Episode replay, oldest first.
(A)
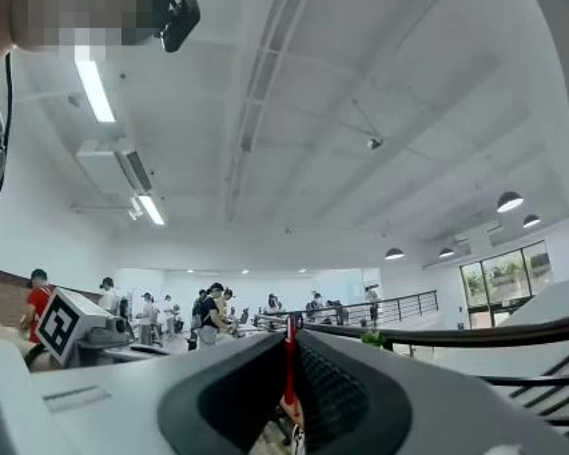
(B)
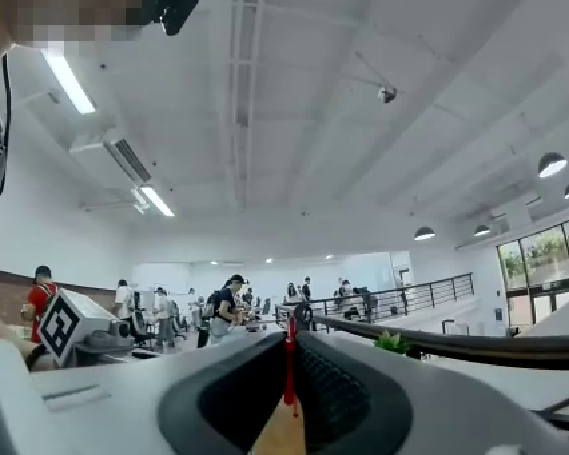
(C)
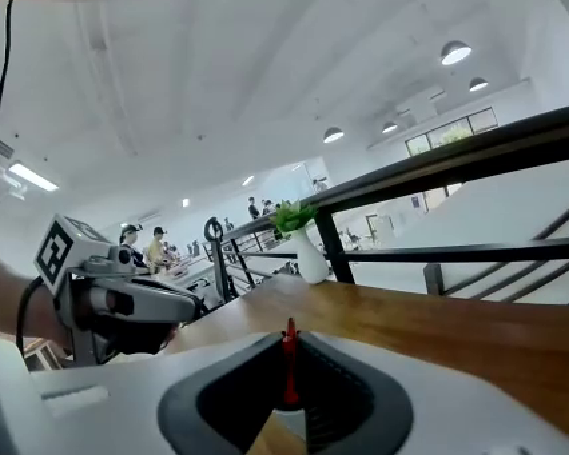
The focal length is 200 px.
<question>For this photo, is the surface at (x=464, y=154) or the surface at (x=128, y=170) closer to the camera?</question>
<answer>That would be the surface at (x=464, y=154).</answer>
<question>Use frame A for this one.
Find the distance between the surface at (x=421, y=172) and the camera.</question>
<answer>Close to 4.07 metres.</answer>
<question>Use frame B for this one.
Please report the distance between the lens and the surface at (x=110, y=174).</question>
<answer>That's 2.38 metres.</answer>
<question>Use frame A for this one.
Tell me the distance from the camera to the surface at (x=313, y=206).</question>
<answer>Somewhere near 5.39 metres.</answer>
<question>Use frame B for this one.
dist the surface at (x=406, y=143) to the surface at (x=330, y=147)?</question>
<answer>About 1.57 metres apart.</answer>
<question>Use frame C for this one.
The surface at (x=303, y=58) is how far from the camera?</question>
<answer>Approximately 3.44 metres.</answer>
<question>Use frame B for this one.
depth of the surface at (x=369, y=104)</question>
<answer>Depth: 2.72 metres.</answer>
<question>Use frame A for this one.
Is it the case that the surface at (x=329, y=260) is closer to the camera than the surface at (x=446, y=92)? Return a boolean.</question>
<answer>False</answer>
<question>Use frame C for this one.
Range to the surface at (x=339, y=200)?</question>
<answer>Maybe 0.61 metres.</answer>
